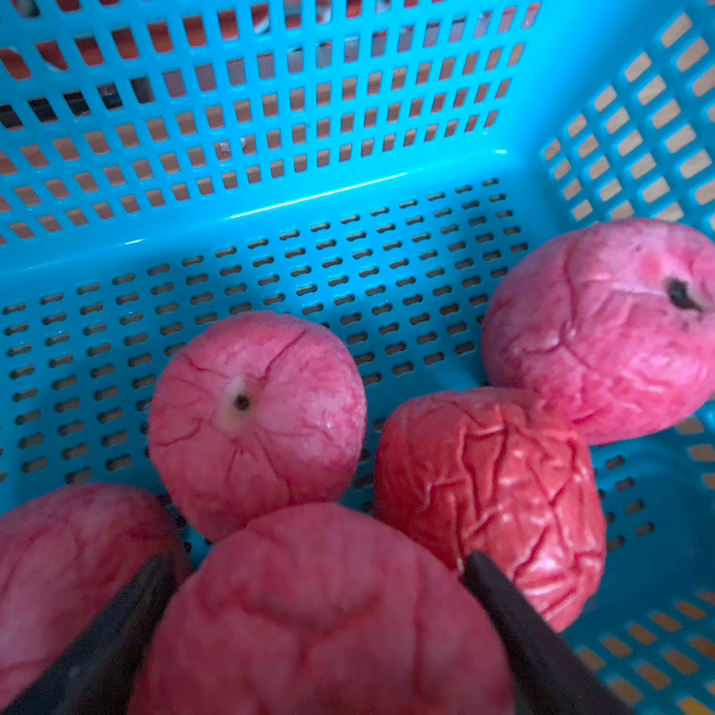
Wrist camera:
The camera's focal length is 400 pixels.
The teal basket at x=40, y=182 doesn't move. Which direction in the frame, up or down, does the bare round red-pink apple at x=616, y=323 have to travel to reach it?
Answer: Up.
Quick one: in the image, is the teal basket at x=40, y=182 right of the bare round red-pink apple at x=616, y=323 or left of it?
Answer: Left.
